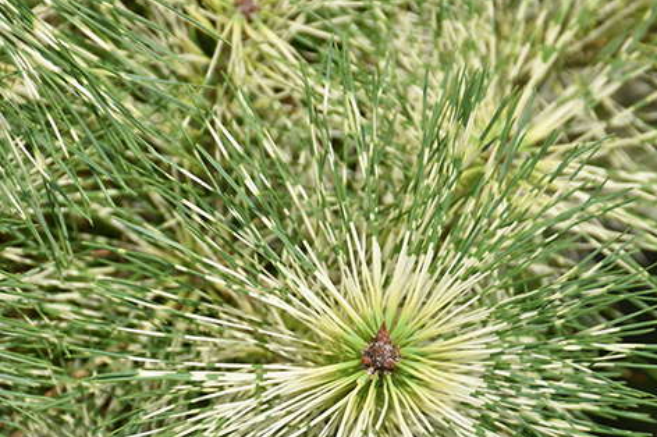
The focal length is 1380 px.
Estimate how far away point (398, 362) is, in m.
0.39
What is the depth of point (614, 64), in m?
0.47
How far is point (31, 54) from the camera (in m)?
0.40
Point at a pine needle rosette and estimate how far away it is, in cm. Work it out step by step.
Position in the image: (396, 344)
Edge pixels: (103, 377), (654, 319)
Size in pixels = √((654 - 103)² + (377 - 319)²) = 554 px
Real size ≈ 16.5 cm
Distance from the camera = focal length · real size / size in pixels = 1380 · 16.5 / 554 = 41.1 cm
